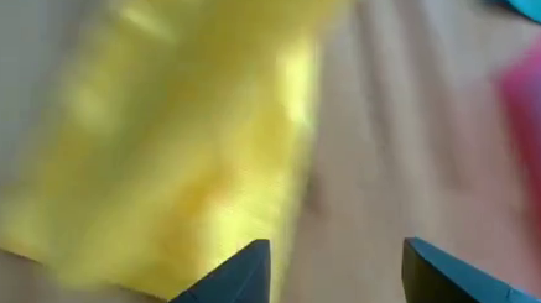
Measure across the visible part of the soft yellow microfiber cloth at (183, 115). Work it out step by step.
Physical size ≈ 15.7 cm
Edge pixels: (62, 84), (308, 147)
Size in the image = √((308 - 62)² + (147 - 84)²) = 254 px
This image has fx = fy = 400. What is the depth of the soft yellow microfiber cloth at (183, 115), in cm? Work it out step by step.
Depth = focal length · physical size / size in the image = 400 · 15.7 / 254 = 24.7 cm
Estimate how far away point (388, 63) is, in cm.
34.3
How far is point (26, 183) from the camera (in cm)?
20.9
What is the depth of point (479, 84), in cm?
38.8
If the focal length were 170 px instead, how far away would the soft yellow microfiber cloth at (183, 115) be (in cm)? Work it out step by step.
Depth = focal length · physical size / size in the image = 170 · 15.7 / 254 = 10.5 cm
